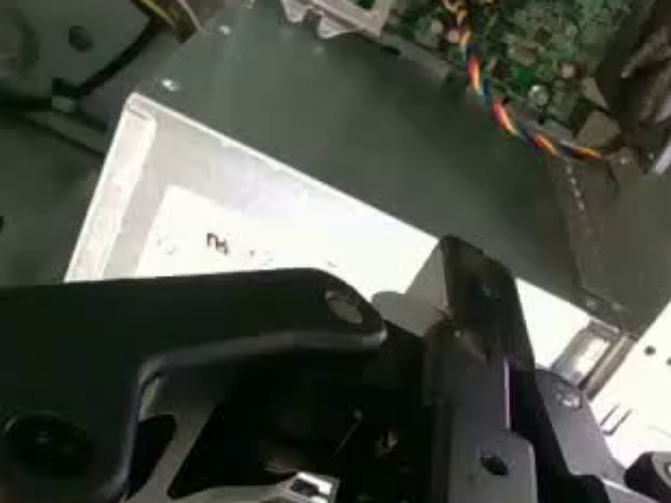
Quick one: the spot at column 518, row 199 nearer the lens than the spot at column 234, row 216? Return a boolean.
false
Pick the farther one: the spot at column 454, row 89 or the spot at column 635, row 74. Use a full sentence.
Measured from the camera, the farther of the spot at column 454, row 89 and the spot at column 635, row 74 is the spot at column 454, row 89.
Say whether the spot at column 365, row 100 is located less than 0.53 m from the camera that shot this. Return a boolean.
true
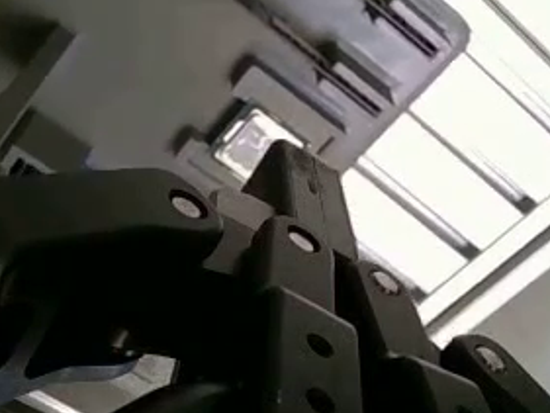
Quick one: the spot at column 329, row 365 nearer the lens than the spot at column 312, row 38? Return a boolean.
true
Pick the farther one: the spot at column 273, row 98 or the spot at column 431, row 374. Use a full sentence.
Measured from the camera, the farther of the spot at column 273, row 98 and the spot at column 431, row 374 is the spot at column 273, row 98.
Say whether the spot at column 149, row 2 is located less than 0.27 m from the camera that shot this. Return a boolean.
false
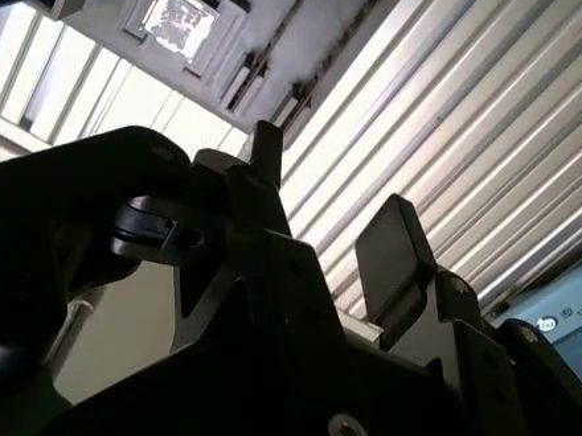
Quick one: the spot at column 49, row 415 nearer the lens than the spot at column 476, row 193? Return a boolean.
true
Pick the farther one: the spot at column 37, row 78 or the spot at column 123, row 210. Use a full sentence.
Measured from the camera, the farther of the spot at column 37, row 78 and the spot at column 123, row 210 is the spot at column 37, row 78.
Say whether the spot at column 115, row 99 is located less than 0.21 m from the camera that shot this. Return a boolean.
false
